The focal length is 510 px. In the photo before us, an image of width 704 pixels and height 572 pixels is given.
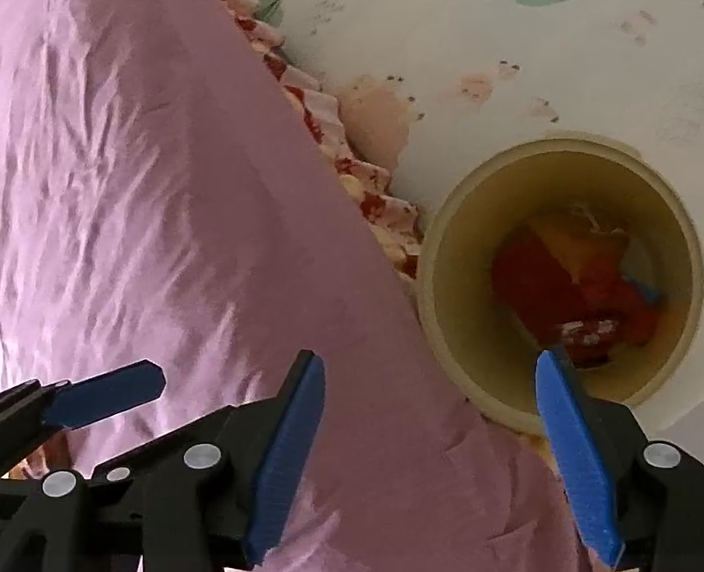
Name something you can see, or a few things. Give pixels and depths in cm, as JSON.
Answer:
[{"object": "bed", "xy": [120, 141], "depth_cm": 40.2}]

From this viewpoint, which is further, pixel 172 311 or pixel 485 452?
pixel 485 452

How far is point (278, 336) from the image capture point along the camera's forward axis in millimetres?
325

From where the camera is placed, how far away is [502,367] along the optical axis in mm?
585

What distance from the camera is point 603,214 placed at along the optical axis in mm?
604

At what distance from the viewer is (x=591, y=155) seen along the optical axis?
0.430 metres

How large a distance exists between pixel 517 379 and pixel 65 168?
0.557m

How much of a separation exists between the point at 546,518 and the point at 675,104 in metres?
0.609

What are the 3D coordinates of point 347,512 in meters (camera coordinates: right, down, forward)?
(-0.006, 0.133, 0.277)

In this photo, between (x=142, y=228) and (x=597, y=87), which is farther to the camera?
(x=597, y=87)

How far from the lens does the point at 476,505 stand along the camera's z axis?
1.062 feet

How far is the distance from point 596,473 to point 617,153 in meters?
0.418

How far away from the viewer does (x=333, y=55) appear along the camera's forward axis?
901mm

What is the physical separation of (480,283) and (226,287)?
0.401 m

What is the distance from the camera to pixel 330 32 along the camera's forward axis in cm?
90.6

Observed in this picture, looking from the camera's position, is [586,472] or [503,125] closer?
[586,472]

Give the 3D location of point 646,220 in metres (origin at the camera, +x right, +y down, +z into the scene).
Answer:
(0.344, -0.072, 0.515)

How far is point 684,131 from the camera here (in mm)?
591
